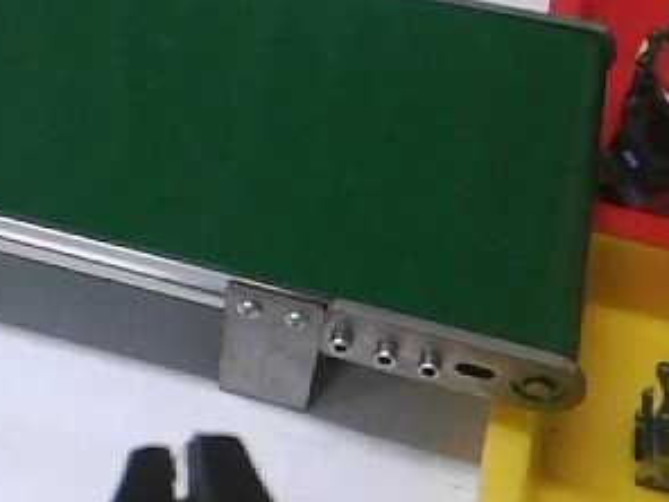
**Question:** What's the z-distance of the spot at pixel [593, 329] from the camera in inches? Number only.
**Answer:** 17.5

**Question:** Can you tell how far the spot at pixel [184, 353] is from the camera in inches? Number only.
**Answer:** 16.4

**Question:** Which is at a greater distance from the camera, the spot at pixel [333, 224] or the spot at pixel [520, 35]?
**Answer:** spot at pixel [520, 35]

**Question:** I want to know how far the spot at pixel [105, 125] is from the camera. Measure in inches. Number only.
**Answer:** 15.2

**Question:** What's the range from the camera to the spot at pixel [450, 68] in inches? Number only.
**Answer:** 16.6

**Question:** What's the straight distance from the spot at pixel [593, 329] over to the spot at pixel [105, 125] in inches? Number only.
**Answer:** 7.9

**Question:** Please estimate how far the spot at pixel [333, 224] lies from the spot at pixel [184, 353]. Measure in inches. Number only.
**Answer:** 3.4

